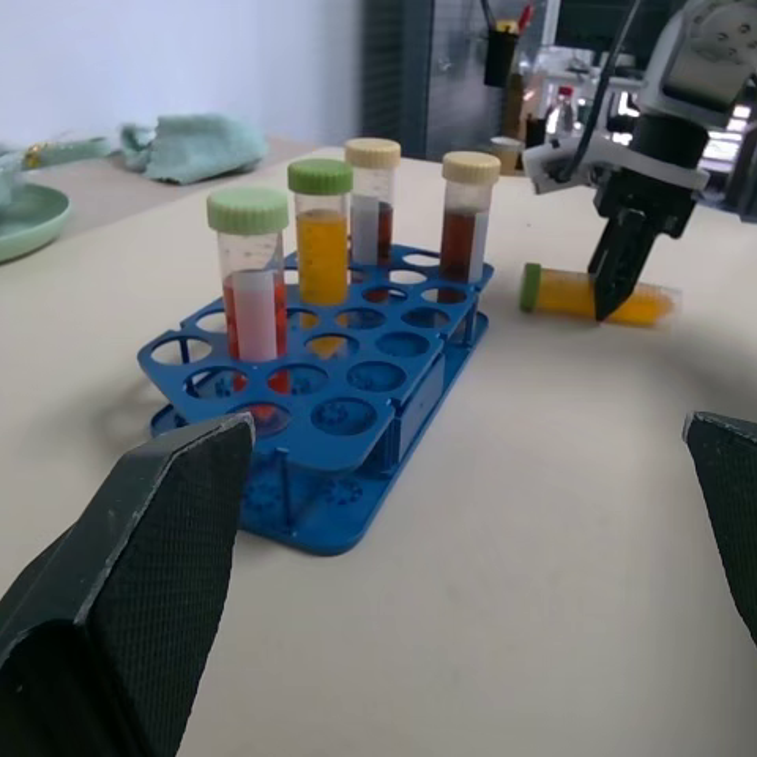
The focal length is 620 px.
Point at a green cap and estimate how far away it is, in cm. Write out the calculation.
Position in the image: (246, 212)
Opposite edges: (207, 211), (287, 211)
Size in the image = 287 − 207 = 80 px
Actual size ≈ 3.3 cm
Depth = focal length × actual size ÷ size in the image = 620 × 3.3 ÷ 80 = 25.6 cm
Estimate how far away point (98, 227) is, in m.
0.56
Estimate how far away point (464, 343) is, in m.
0.40
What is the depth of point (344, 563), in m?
0.25
